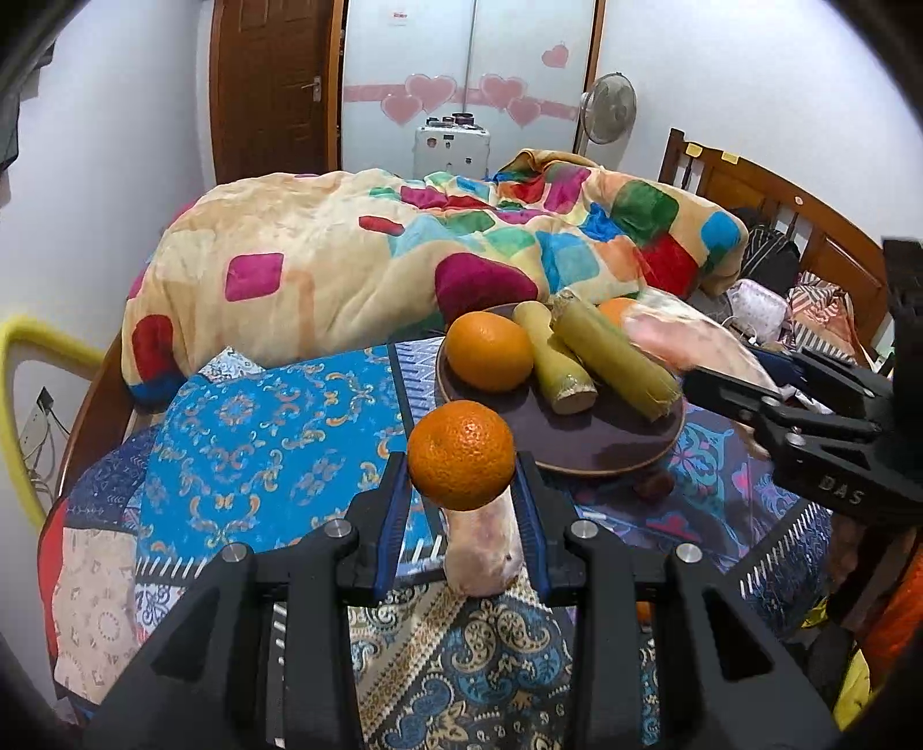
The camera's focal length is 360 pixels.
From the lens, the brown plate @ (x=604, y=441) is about twenty-two centimetres away.
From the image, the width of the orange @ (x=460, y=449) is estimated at three centimetres.
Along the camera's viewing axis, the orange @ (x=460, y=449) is ten centimetres out.
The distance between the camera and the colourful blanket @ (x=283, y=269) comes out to forty-four centimetres.
